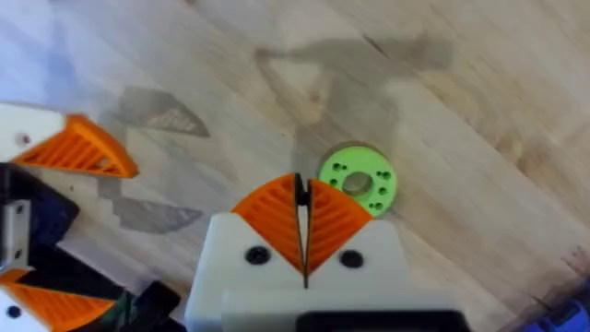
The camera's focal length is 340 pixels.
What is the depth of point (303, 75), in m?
0.37
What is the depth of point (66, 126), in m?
0.23
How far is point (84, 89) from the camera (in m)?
0.38
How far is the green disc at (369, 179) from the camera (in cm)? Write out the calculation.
Physical span ≈ 9.1 cm
Edge pixels: (332, 154), (394, 196)
Span in the image = sqrt((394 - 332)^2 + (196 - 154)^2) = 75 px
Distance from the camera = focal length * physical span / span in the image = 340 * 9.1 / 75 = 41.3 cm
